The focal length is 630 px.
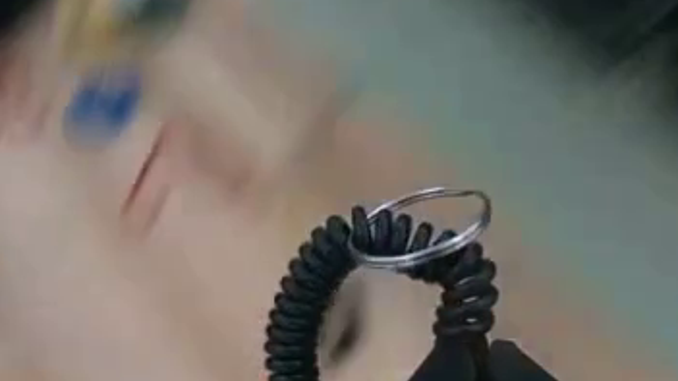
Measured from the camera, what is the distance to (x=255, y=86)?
497 mm

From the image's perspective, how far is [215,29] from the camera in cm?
53.2

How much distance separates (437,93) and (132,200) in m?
0.241

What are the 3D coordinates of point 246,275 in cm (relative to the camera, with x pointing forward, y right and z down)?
(43.7, -6.2, 5.9)

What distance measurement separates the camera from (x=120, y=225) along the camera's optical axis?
0.489 meters

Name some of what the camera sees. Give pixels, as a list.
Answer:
- silver ring (480,225)

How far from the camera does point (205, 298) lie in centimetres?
44.1

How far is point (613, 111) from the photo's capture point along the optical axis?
39.5 centimetres

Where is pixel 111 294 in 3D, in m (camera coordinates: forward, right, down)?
(0.468, -0.162, 0.076)

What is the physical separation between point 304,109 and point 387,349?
189 mm

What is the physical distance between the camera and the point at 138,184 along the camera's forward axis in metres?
0.499

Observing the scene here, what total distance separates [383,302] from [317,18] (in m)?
0.233

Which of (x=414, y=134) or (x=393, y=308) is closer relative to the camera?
(x=393, y=308)

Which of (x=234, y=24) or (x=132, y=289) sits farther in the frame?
(x=234, y=24)

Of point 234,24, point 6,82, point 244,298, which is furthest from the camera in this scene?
point 6,82

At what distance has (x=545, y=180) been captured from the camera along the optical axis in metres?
0.392

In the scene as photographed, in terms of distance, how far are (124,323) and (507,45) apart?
0.333 metres

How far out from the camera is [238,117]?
0.492 m
